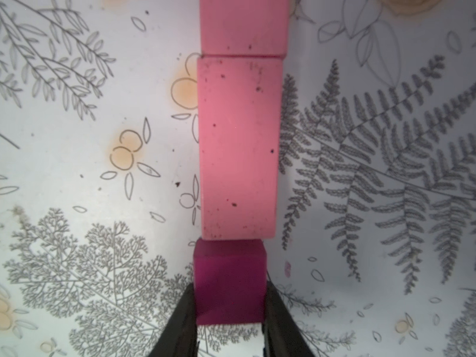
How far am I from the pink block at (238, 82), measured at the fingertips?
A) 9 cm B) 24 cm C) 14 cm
A)
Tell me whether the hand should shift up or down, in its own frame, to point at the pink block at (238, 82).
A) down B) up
B)
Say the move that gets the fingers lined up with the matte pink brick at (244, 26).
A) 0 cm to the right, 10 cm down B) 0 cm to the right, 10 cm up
B)
